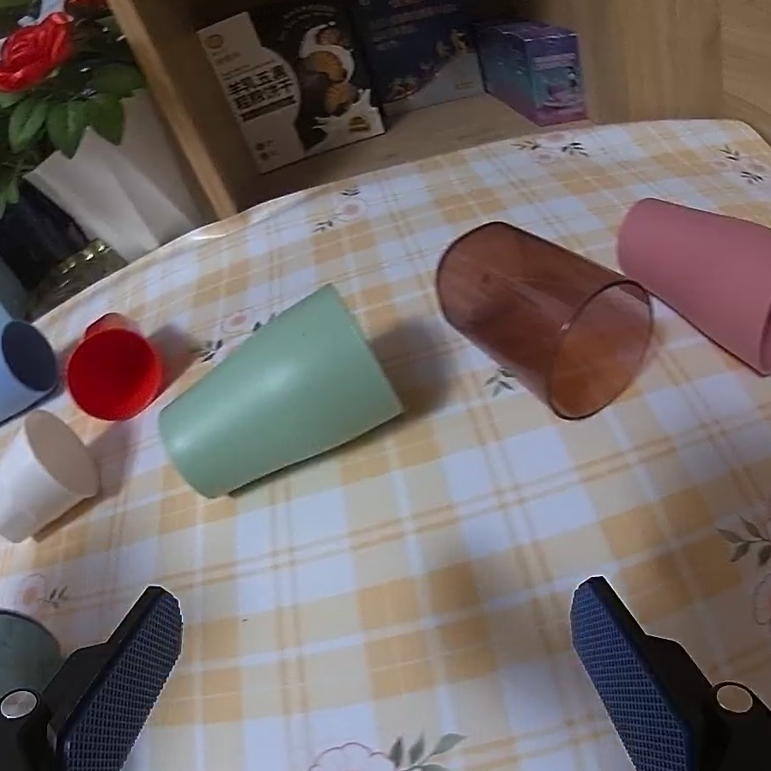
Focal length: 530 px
Operator: Guess how far the white cup at (47, 469) is from the lens. Write numbers in words.
Robot: Twenty-six centimetres.
Operator: What's the actual width across the mint cup at (305, 388)? Write numbers in words.
Robot: Six centimetres.
Operator: How far from the camera would you say the brownish translucent cup at (543, 310) is? Write numbers in words.
Robot: Twenty centimetres.
Operator: Find the distance between the blue cup at (15, 373) and the mint cup at (305, 388). Write numbers in words.
Robot: Twenty-nine centimetres.
Operator: Does the mint cup at (305, 388) or the red cup at (114, 376) sit farther from the camera?
Robot: The red cup.
